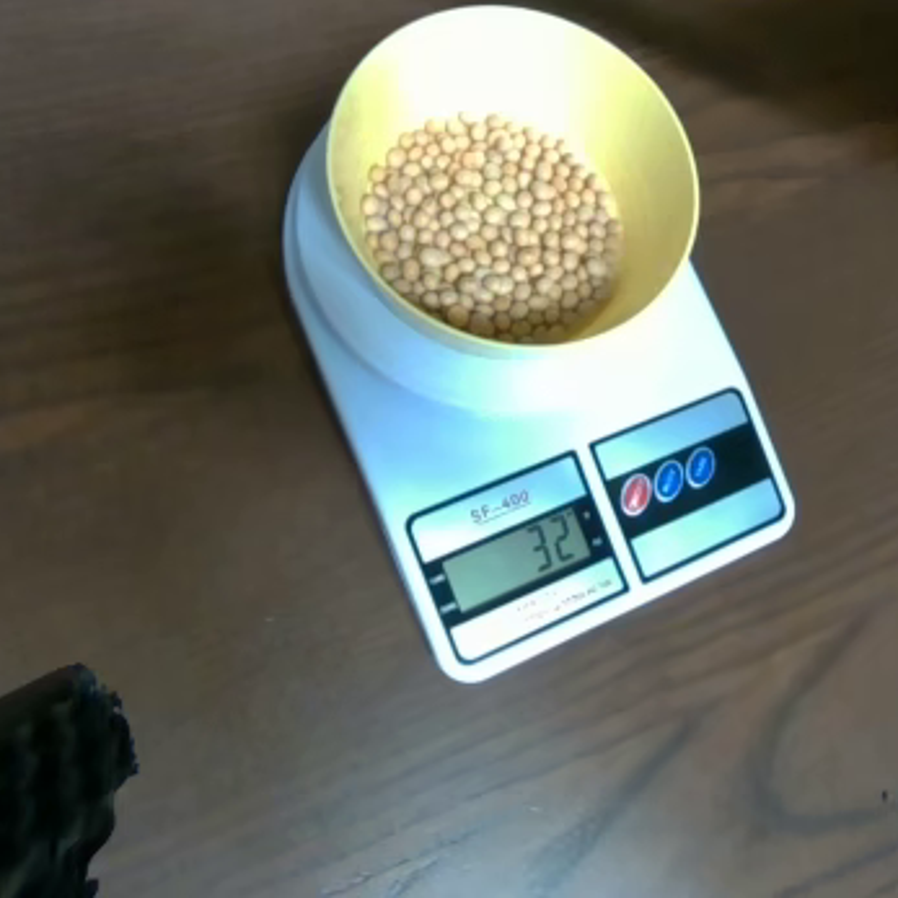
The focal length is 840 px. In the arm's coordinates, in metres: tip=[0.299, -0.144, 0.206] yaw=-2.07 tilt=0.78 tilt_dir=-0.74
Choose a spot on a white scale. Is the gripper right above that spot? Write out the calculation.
White scale: at (578, 482)
Going straight down, the gripper lands at: (385, 702)
Error right in the picture ≈ 0.063 m
Error up in the picture ≈ 0.077 m
Picture right, in the arm's axes = (cos(yaw), sin(yaw)) = (cos(-2.07), sin(-2.07)) = (-0.479, -0.878)
Picture up, in the arm's axes = (-sin(yaw), cos(yaw)) = (0.878, -0.479)
Move = error right * picture right + error up * picture up = 0.063 * (-0.479, -0.878) + 0.077 * (0.878, -0.479) = (0.037, -0.092) m
New position = tip + move = (0.299, -0.144) + (0.037, -0.092) = (0.336, -0.236) m
Distance to move = sqrt(0.037^2 + (-0.092)^2) = 0.099 m
Lined up (within 0.02 m)? 0.099 >= 0.02, so no
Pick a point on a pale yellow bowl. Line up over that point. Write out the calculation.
Pale yellow bowl: at (490, 58)
Going straight down, the gripper lands at: (385, 702)
Error right in the picture ≈ 0.017 m
Error up in the picture ≈ 0.209 m
Picture right, in the arm's axes = (cos(yaw), sin(yaw)) = (cos(-2.07), sin(-2.07)) = (-0.479, -0.878)
Picture up, in the arm's axes = (-sin(yaw), cos(yaw)) = (0.878, -0.479)
Move = error right * picture right + error up * picture up = 0.017 * (-0.479, -0.878) + 0.209 * (0.878, -0.479) = (0.175, -0.115) m
New position = tip + move = (0.299, -0.144) + (0.175, -0.115) = (0.474, -0.259) m
Distance to move = sqrt(0.175^2 + (-0.115)^2) = 0.209 m
Lined up before the move (within 0.02 m)? 0.209 >= 0.02, so no
